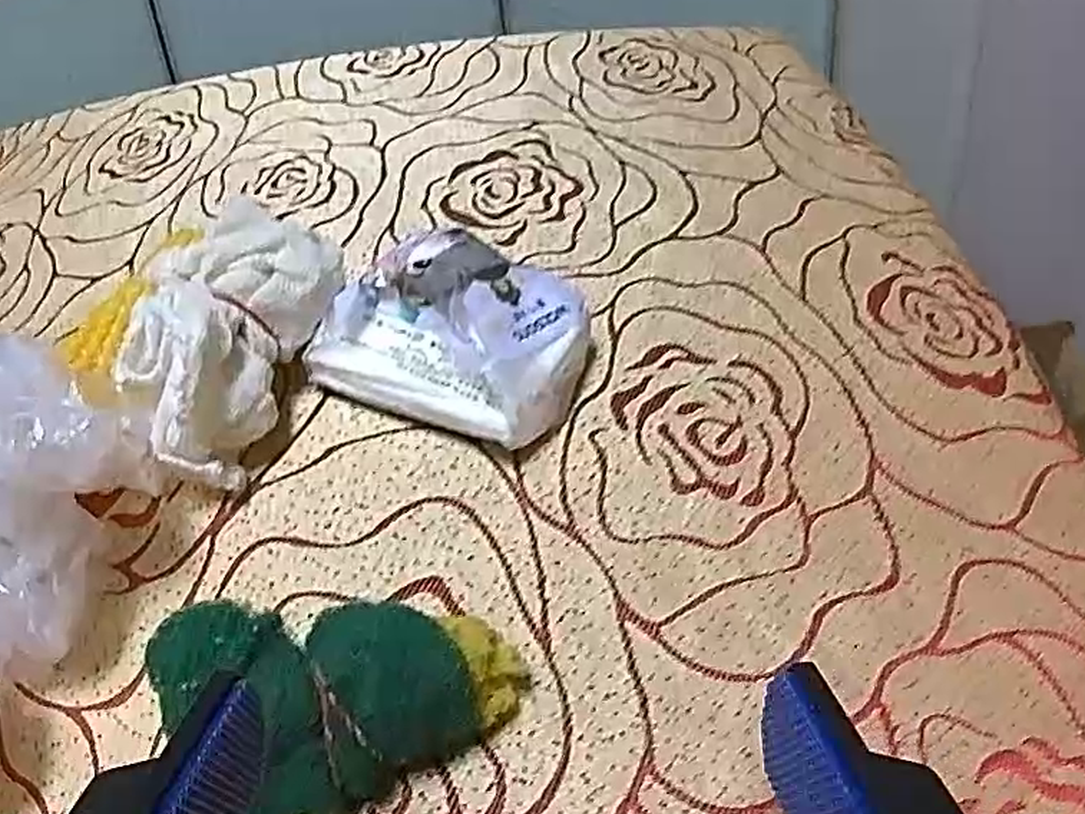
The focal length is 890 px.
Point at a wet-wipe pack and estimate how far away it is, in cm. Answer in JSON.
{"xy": [466, 354], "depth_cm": 22.8}
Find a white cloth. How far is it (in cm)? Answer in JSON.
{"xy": [235, 326], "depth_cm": 23.3}
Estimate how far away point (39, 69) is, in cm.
80.2
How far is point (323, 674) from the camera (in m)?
0.159
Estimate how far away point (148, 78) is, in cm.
83.6
